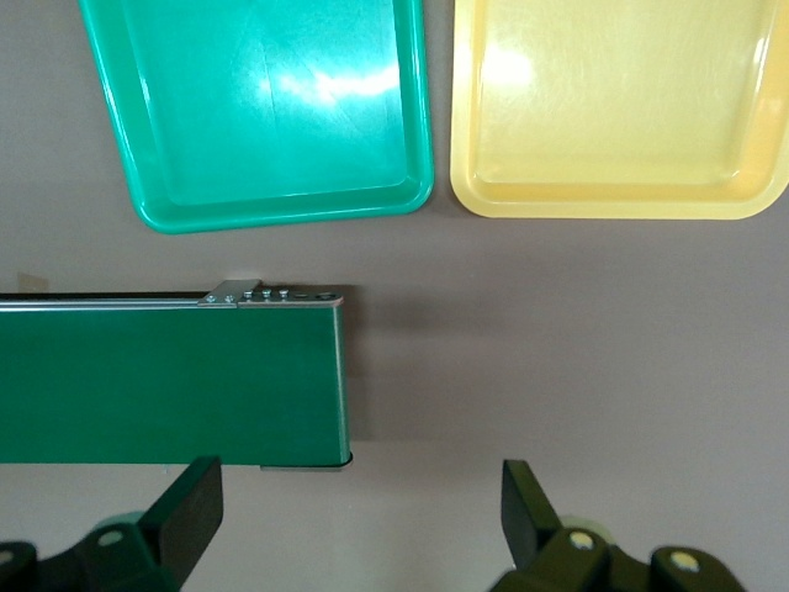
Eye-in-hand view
Prompt: Pretend the robot grabs the green tray seen at (x=273, y=111) and brings it to the yellow tray seen at (x=600, y=107). Does the gripper carry it left or right in the frame?
Response: right

Prompt: So the gripper's too close to the yellow tray seen at (x=600, y=107) — which way should it move in the image, up or down?
Response: down

Prompt: Would the fingertips move past the yellow tray seen at (x=600, y=107) with the gripper advancing 0.1 m?
Response: No.

